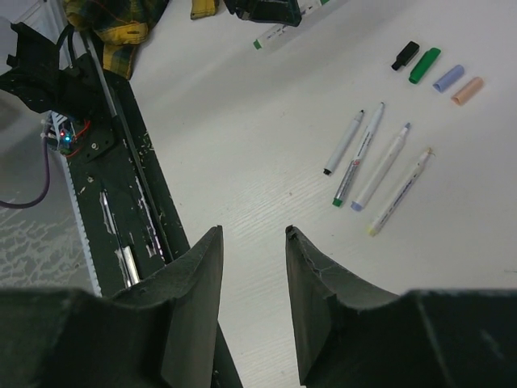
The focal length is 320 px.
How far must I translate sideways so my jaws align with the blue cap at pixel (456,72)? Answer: 21.5 centimetres to the right.
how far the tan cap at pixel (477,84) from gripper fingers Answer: 32.0 centimetres, roughly.
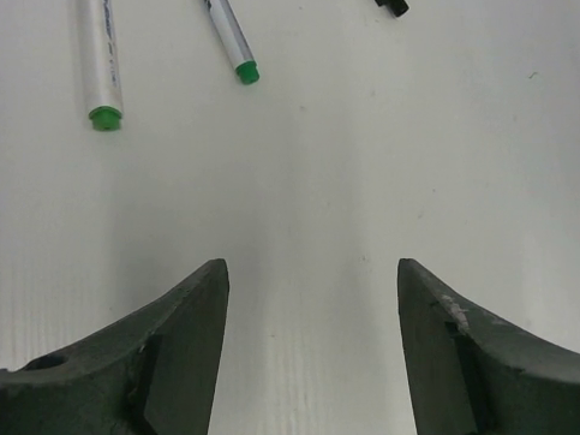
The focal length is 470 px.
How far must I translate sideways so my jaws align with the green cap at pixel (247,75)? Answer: 3.0 centimetres to the left.
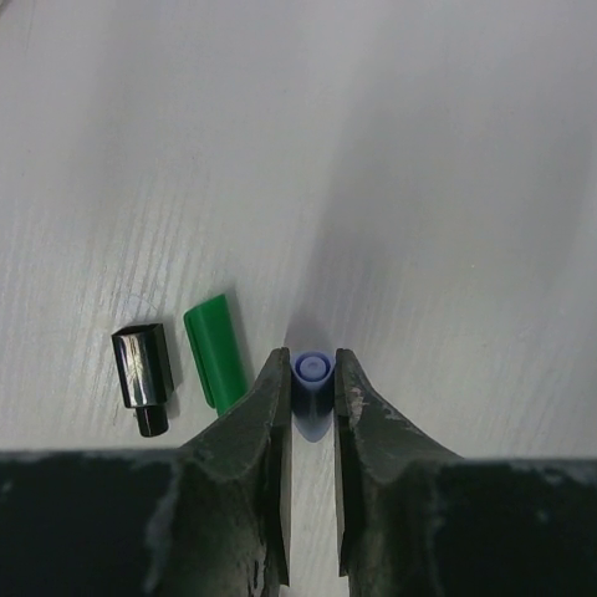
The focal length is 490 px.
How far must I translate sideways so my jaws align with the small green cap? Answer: 3.1 centimetres to the left.
